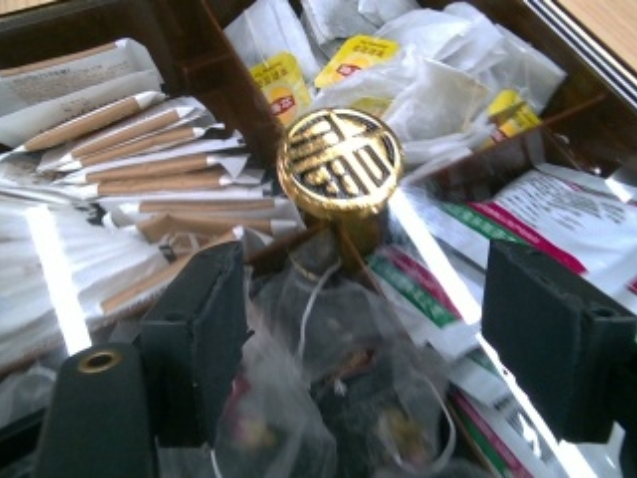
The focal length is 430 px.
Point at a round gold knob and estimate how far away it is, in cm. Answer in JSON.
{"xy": [339, 162], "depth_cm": 11.0}
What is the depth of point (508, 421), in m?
0.130
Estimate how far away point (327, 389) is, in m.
0.115
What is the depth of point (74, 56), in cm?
16.7
